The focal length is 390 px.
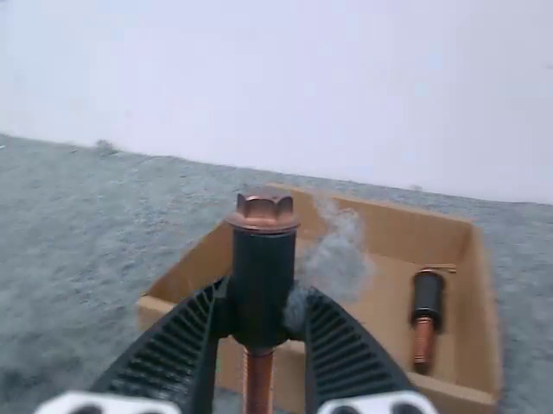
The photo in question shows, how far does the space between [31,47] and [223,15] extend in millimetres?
309

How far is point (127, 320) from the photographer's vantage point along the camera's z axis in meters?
0.24

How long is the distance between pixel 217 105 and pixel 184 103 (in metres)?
0.05

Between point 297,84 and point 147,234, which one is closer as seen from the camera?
point 147,234

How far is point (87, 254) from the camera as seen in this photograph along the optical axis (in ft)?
0.99

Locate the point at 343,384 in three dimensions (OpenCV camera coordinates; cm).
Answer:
(1.2, 3.7, 8.2)

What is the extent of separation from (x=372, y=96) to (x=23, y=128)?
56.0 centimetres

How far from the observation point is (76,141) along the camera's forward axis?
62.0 centimetres

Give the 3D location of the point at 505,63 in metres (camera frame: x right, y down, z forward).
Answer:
(0.233, -0.153, 0.412)

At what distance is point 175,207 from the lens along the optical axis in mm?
402

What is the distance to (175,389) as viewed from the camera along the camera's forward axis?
0.08 metres

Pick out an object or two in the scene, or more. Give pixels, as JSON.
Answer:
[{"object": "cardboard box", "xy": [471, 260]}]

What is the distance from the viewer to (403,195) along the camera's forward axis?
0.47 metres

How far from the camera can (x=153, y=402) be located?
0.241 feet

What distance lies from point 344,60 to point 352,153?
113mm

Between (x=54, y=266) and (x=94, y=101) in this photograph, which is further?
(x=94, y=101)

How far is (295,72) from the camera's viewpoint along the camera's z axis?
480 mm
